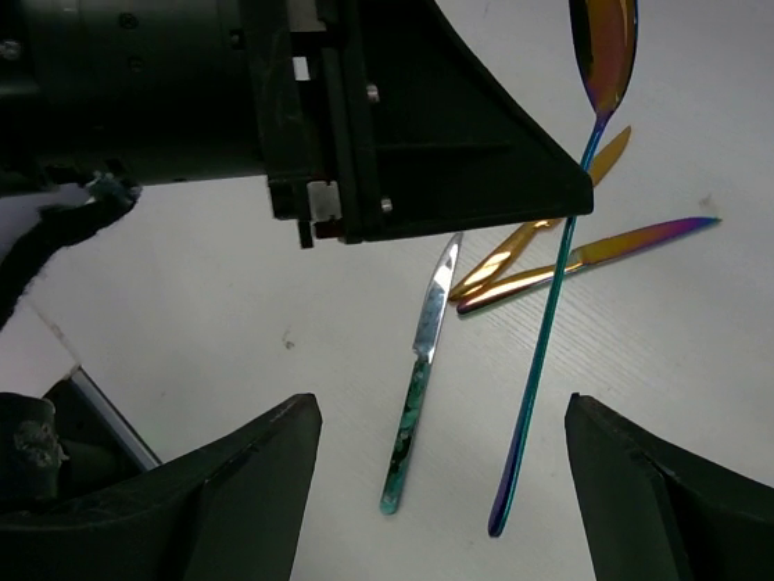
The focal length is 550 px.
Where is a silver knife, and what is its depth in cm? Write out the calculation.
Location: (441, 278)
Opposite edges: (384, 514), (450, 241)
Apparent size = sqrt((450 - 384)**2 + (514 - 241)**2) = 281 px
True size ~ 22.0 cm
Distance from the camera = focal length * true size / apparent size = 550 * 22.0 / 281 = 43.1 cm
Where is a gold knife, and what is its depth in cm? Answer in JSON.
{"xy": [516, 243], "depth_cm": 44.4}
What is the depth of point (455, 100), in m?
0.156
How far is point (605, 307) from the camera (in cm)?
41.6
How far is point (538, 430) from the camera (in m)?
0.394
